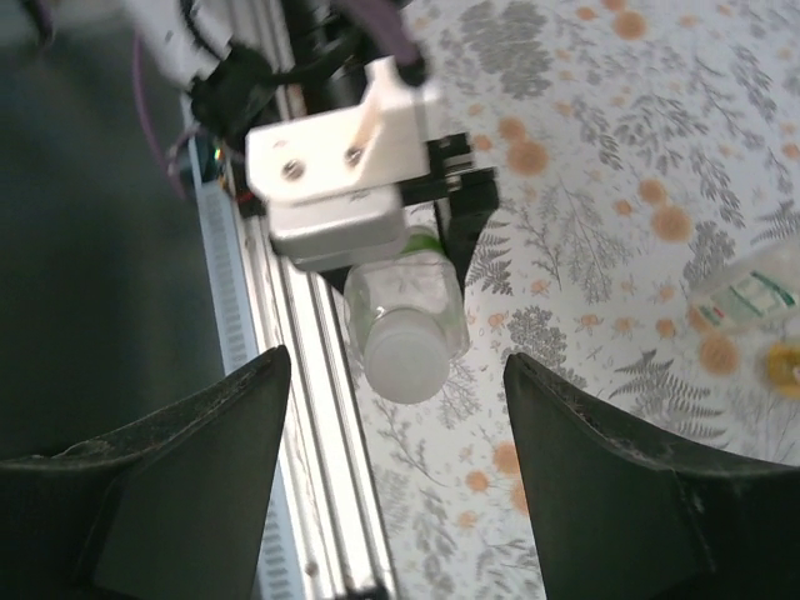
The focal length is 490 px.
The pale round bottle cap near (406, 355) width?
approximately 3.2 cm
